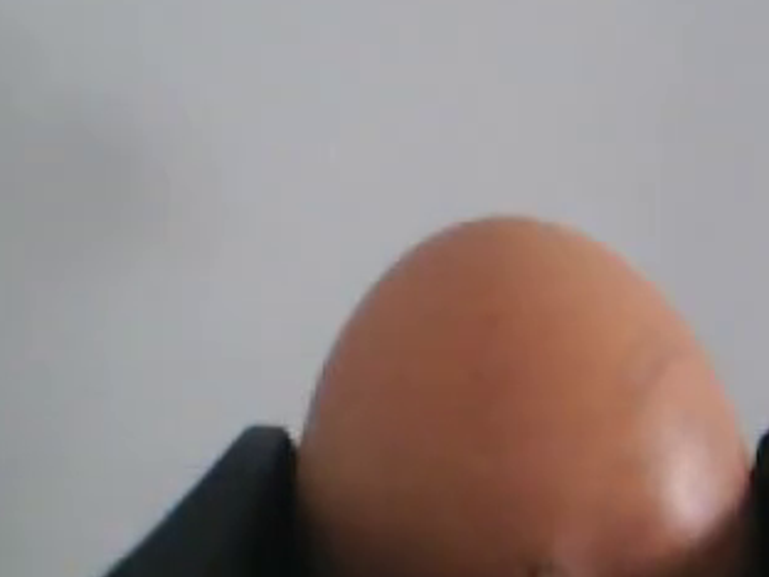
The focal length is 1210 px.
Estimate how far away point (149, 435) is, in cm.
58.0
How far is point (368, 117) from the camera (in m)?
0.50
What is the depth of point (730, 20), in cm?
48.0
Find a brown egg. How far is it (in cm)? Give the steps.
Pixel: (523, 469)
Opposite edges: (304, 526), (748, 526)
Size in pixels = 748 - 304 = 444 px
Real size: about 3.7 cm
Distance = focal length * real size / size in pixels = 1210 * 3.7 / 444 = 10.1 cm
